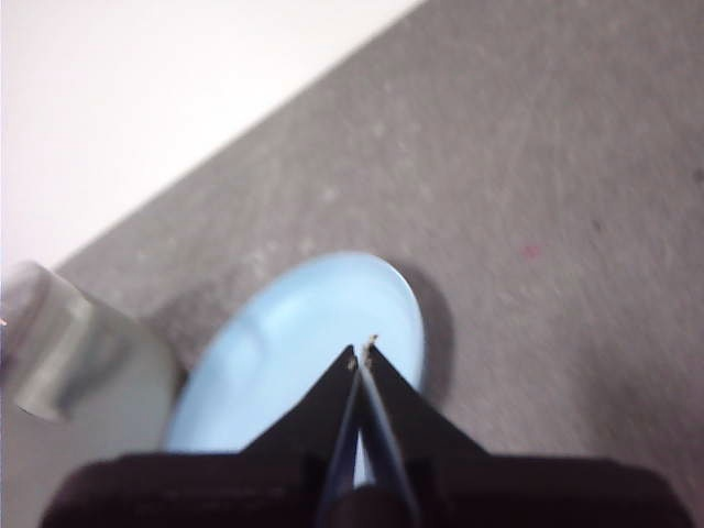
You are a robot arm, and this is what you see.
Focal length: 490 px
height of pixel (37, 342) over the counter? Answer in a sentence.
Its height is 5.1 inches.
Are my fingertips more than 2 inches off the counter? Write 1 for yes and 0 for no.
1
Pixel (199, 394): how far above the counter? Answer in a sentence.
Its height is 0.8 inches.
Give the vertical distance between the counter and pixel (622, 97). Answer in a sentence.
Its height is 0.0 inches.
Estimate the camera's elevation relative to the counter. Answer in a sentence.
The camera is at 8.4 inches.
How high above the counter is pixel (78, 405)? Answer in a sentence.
It's 3.7 inches up.
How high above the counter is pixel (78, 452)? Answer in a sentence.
It's 3.1 inches up.
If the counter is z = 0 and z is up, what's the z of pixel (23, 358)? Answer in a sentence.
Its height is 5.1 inches.
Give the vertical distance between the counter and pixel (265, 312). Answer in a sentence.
It's 0.7 inches up.
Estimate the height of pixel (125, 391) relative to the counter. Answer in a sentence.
It's 2.7 inches up.
